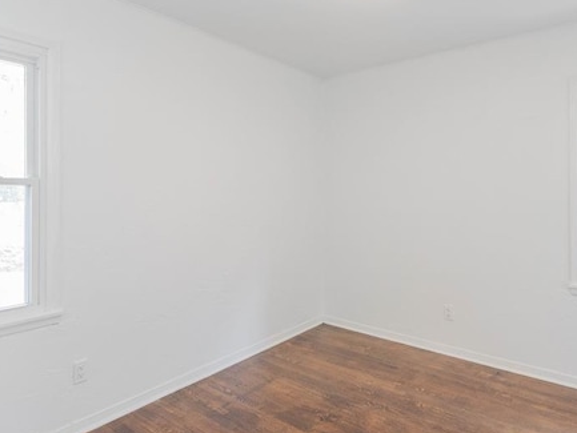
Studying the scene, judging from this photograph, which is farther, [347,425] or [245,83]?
[245,83]

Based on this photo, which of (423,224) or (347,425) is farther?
(423,224)

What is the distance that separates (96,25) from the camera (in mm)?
2270

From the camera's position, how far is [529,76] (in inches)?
112

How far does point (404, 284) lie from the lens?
363 cm

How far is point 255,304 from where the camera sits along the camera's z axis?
3461 millimetres

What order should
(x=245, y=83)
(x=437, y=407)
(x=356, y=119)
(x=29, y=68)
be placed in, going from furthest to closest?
(x=356, y=119)
(x=245, y=83)
(x=437, y=407)
(x=29, y=68)

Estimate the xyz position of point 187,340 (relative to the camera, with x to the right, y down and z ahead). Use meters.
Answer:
(-0.75, 0.91, 2.90)

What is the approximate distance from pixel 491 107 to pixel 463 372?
214 cm

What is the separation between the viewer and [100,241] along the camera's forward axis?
7.79ft

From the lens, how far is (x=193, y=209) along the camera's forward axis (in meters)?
2.90

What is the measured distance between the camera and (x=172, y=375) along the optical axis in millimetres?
2815

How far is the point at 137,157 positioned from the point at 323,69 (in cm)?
214

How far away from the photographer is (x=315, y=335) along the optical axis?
3877 mm

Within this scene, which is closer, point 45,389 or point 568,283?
point 45,389

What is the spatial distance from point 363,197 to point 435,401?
1900 millimetres

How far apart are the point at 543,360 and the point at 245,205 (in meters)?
2.61

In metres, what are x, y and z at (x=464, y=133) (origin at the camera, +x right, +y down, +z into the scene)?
(1.51, -0.72, 3.20)

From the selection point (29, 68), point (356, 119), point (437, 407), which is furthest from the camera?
point (356, 119)

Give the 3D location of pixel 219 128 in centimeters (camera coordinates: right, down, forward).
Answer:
(-56, -72, 305)

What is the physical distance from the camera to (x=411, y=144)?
3.51 meters

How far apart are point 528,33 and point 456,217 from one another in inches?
60.7

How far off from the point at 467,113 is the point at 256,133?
71.9 inches
